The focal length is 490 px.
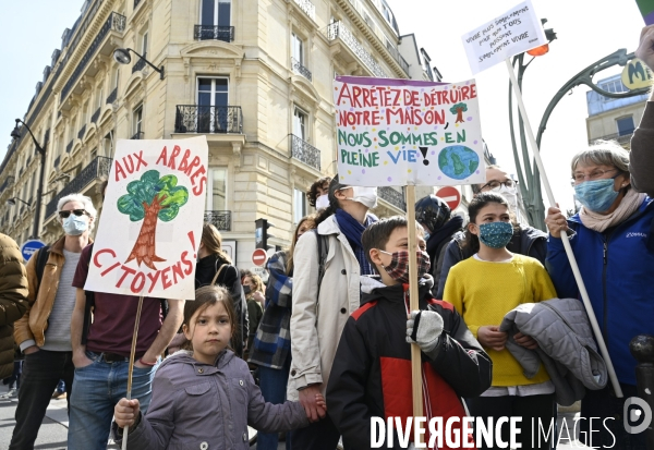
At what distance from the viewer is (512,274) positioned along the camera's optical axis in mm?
2570

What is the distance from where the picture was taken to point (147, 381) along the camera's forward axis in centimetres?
261

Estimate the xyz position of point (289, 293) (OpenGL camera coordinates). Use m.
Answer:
(-0.21, -0.39, -2.78)

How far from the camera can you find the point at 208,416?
2.10 m

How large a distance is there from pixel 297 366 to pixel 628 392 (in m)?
1.50

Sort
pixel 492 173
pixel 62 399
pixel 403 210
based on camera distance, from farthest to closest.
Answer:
pixel 403 210 → pixel 62 399 → pixel 492 173

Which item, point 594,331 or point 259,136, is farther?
point 259,136

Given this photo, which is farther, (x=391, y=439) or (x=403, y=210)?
(x=403, y=210)

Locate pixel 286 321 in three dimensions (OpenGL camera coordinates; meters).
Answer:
(-0.23, -0.56, -2.80)

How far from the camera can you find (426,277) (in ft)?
7.14

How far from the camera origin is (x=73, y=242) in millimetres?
3291

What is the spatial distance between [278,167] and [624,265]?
14.5 m

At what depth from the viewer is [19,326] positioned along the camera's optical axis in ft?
10.1

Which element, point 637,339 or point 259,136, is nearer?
point 637,339

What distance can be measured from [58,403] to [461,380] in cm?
726

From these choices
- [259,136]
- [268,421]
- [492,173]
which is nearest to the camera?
[268,421]

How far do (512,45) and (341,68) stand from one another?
18.7 metres

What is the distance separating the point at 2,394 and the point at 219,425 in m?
8.85

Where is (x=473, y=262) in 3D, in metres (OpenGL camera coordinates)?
(0.79, -0.20, -2.64)

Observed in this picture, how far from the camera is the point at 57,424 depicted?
5.49 metres

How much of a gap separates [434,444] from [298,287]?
0.97 metres

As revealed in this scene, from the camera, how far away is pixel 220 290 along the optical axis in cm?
242

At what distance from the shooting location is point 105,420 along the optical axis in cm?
253
